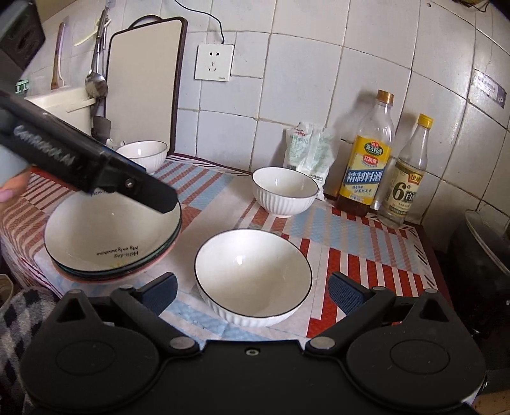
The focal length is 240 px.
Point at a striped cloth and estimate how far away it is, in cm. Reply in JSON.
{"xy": [370, 252], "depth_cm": 37.1}
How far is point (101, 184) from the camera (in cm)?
10.6
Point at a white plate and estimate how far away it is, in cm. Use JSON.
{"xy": [101, 231], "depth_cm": 30.6}
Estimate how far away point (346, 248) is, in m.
0.372
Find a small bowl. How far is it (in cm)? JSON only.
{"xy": [280, 196], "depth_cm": 36.1}
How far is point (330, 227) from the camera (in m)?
0.414
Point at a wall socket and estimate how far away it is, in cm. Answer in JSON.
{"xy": [213, 58], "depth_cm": 44.0}
